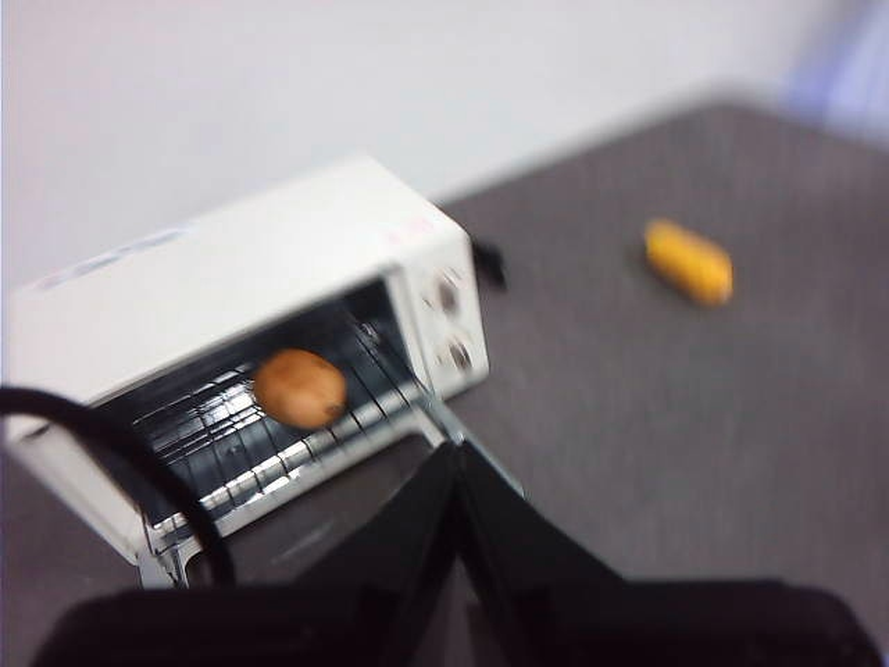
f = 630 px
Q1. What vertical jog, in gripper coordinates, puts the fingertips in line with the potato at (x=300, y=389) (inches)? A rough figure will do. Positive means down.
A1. 6

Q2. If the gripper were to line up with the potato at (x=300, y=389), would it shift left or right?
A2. left

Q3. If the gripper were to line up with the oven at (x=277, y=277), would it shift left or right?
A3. left

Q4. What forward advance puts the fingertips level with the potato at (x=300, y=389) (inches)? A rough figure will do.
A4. 14

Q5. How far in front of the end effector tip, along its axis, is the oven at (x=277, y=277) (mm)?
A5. 388

